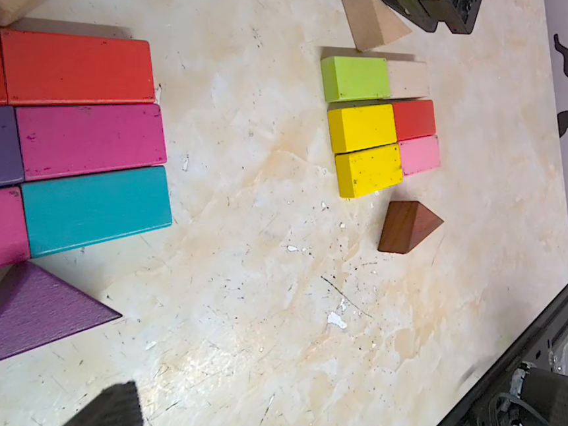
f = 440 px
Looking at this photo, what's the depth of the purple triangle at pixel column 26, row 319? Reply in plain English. 18.4 centimeters from the camera.
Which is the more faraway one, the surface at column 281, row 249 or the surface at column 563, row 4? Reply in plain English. I think the surface at column 563, row 4.
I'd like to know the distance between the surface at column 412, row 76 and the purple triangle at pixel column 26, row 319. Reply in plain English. approx 30.7 centimeters
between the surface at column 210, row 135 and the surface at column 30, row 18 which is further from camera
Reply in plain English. The farther one is the surface at column 210, row 135.
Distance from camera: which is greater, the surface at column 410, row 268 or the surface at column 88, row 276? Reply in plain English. the surface at column 410, row 268
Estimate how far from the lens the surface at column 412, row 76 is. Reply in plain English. The camera is 36.0 centimeters from the surface at column 412, row 76.
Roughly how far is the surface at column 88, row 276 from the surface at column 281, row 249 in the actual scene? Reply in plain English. Best guess: 11.4 centimeters.
